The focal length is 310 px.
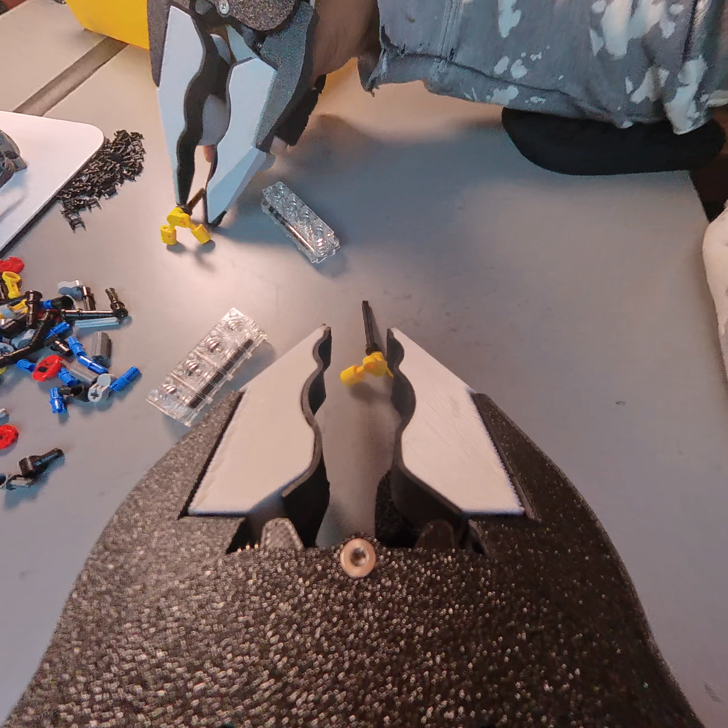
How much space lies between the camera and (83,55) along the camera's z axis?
330 mm

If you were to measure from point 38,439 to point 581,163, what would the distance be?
42.0 centimetres

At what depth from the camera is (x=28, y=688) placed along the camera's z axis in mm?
104

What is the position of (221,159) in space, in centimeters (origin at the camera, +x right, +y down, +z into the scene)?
(-9.3, -13.3, 19.8)

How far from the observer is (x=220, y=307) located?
198 mm

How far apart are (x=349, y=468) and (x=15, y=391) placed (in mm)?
190

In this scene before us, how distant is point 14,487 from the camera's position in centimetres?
14.6

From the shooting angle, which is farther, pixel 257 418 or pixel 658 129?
pixel 658 129

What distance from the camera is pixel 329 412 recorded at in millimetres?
170

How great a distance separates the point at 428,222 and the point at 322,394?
0.186 metres

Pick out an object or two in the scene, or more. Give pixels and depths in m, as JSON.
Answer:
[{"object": "yellow bin", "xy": [110, 19], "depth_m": 0.325}, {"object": "black axle", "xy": [368, 323], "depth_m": 0.181}, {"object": "camouflage sleeve", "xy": [551, 51], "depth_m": 0.217}, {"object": "yellow connector", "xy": [364, 368], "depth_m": 0.157}]

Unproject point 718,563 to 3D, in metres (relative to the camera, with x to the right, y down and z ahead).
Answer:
(0.165, 0.093, 0.142)

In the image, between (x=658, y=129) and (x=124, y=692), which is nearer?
(x=124, y=692)

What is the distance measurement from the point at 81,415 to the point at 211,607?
176 mm

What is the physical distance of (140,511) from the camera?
0.205 feet

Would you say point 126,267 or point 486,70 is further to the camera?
point 486,70

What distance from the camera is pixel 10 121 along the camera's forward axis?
0.883 feet

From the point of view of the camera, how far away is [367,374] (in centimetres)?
18.0
